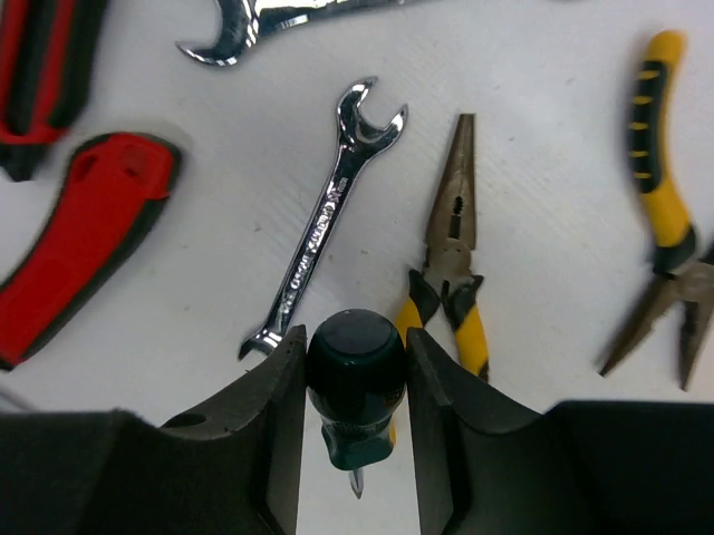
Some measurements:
[INFO] the stubby green-handled screwdriver at [355, 373] compared to the silver wrench at [324, 229], nearer: the stubby green-handled screwdriver
[INFO] the spot at pixel [551, 153] depth from viewpoint: 18.5 centimeters
[INFO] camera range to the spot at pixel [642, 186]: 18.0 centimeters
[INFO] lens-to-spot at pixel [443, 140] distance: 18.5 centimeters
[INFO] the spot at pixel [338, 476] depth from viewpoint: 24.5 centimeters
[INFO] Euclidean distance the silver wrench at [324, 229] to the spot at pixel [551, 153]: 10.3 centimeters
[INFO] the spot at pixel [316, 507] camera depth: 25.2 centimeters
